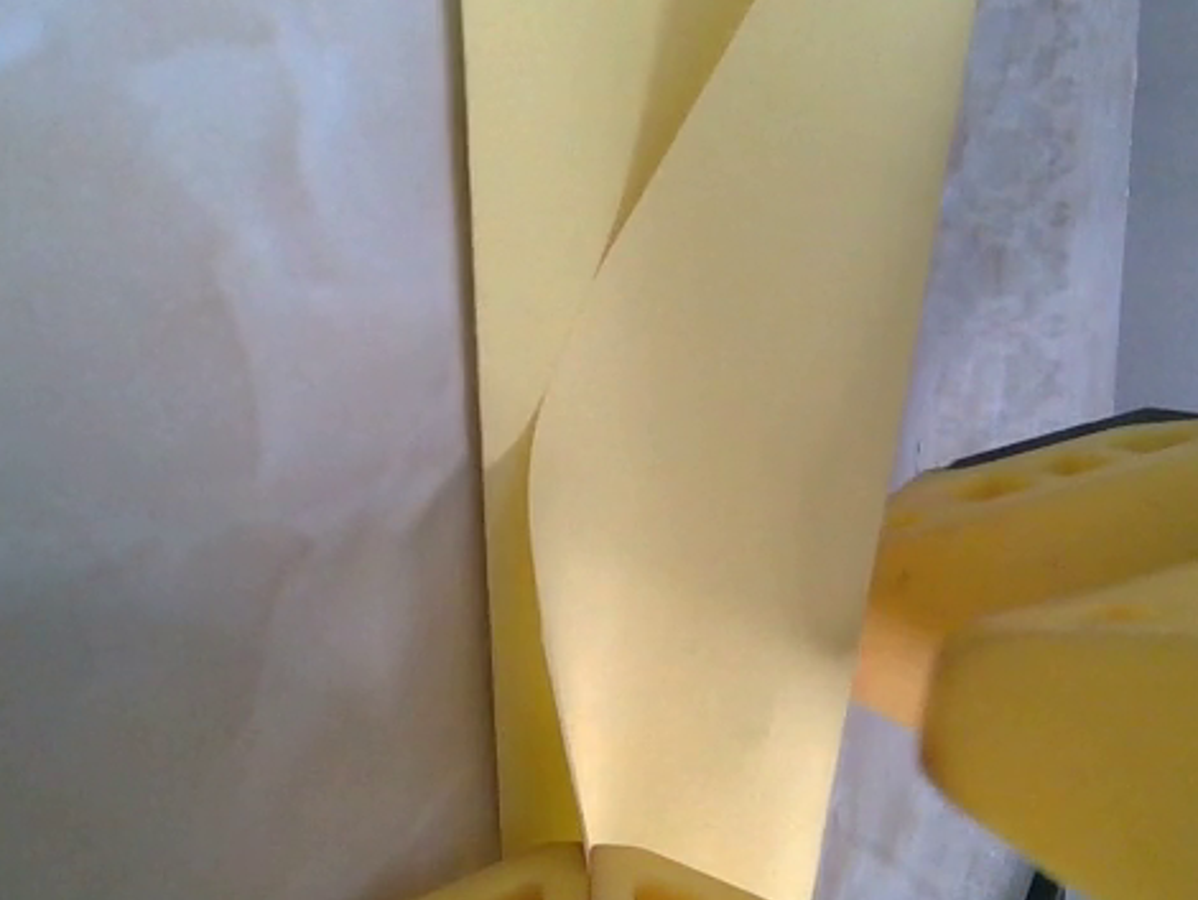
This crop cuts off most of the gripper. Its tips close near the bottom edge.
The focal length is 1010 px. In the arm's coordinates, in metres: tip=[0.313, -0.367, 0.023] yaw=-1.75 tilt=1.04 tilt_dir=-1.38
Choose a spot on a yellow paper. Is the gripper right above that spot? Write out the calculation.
Yellow paper: pixel (725, 401)
Going straight down, the gripper lands at: (507, 871)
Error right in the image ≈ 0.020 m
Error up in the image ≈ 0.045 m
Image right, in the arm's axes = (cos(yaw), sin(yaw)) = (cos(-1.75), sin(-1.75)) = (-0.178, -0.984)
Image up, in the arm's axes = (-sin(yaw), cos(yaw)) = (0.984, -0.178)
Move = error right * image right + error up * image up = 0.020 * (-0.178, -0.984) + 0.045 * (0.984, -0.178) = (0.041, -0.028) m
Target = tip + move = (0.313, -0.367) + (0.041, -0.028) = (0.354, -0.395) m
Length of the move = sqrt(0.041^2 + (-0.028)^2) = 0.050 m
Lined up (within 0.02 m)? 0.050 >= 0.02, so no
